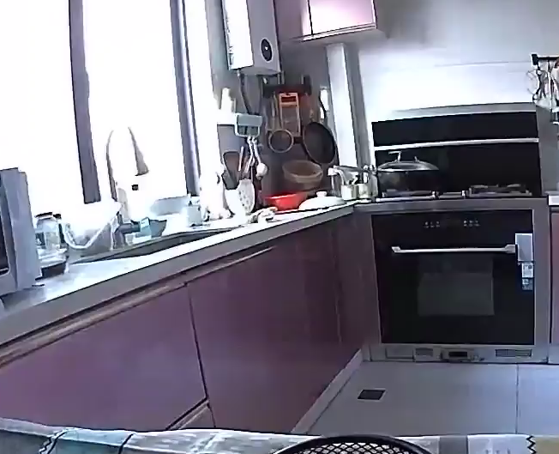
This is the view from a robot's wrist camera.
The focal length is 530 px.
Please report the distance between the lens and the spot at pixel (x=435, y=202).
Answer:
roughly 2.35 metres
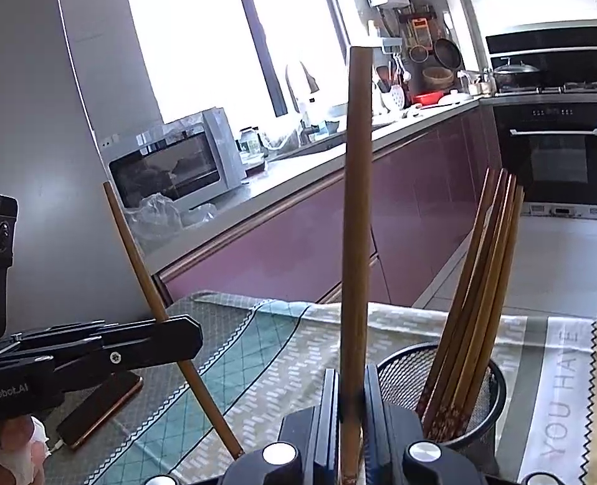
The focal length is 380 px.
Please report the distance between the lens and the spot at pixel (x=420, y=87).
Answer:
roughly 2.49 metres
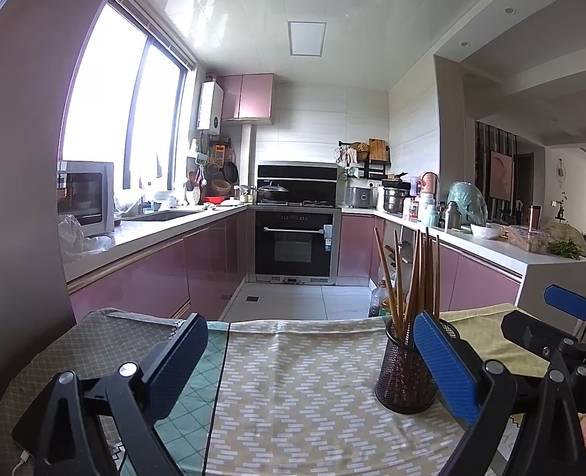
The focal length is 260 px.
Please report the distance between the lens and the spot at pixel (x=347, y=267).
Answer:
roughly 2.58 metres
